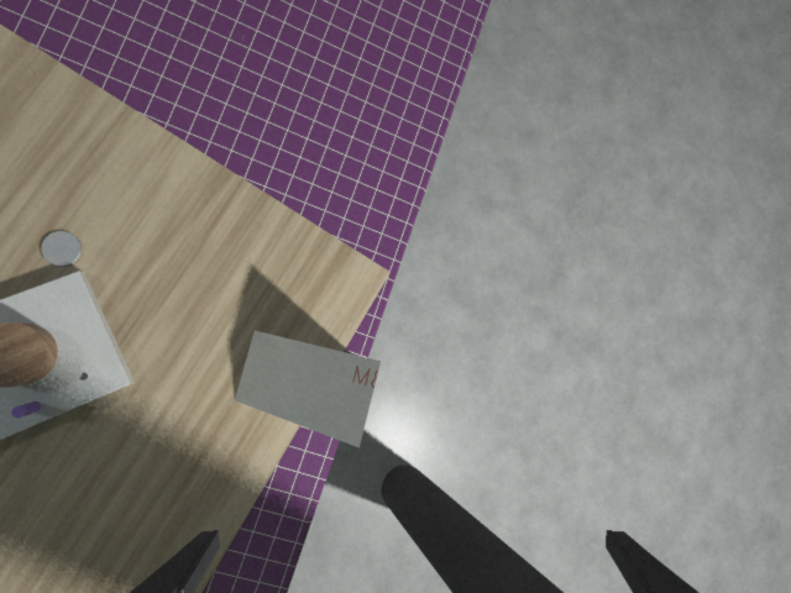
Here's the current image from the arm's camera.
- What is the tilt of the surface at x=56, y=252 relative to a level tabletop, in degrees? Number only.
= 0
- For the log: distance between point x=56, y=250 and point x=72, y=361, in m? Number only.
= 0.06
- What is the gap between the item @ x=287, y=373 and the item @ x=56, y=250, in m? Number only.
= 0.11
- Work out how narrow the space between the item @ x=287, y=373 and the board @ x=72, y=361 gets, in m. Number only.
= 0.06
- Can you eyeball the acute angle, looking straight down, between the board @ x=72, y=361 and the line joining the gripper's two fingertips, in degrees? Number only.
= 24
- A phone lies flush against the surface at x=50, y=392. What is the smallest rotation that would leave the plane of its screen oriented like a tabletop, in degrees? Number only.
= 0
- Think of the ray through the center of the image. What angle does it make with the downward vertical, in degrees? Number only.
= 15
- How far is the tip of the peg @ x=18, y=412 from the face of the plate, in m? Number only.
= 0.02
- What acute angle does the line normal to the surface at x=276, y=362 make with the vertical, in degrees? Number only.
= 50
